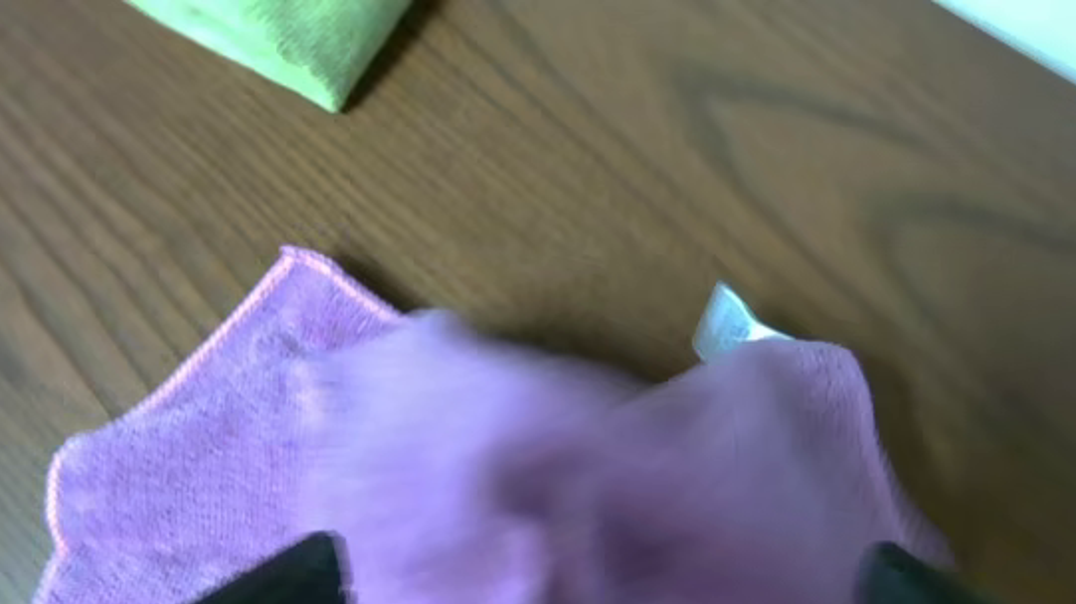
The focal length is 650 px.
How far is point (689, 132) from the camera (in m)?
0.25
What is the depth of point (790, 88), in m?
0.26
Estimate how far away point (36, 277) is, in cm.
23.3
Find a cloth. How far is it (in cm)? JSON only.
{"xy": [611, 529], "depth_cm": 17.5}
